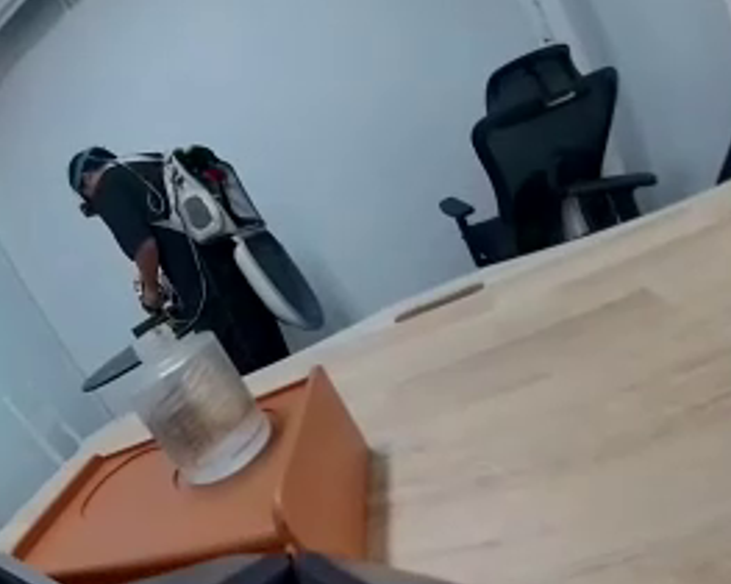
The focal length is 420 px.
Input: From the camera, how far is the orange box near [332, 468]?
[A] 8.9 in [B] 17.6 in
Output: A
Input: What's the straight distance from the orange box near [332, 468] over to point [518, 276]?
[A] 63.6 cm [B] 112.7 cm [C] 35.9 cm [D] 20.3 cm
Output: C
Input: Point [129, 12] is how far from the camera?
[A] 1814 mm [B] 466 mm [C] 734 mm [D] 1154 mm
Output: A
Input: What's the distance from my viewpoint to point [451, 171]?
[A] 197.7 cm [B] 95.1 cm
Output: A
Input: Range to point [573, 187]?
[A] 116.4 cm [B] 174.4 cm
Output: A
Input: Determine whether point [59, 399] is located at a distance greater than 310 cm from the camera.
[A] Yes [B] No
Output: B
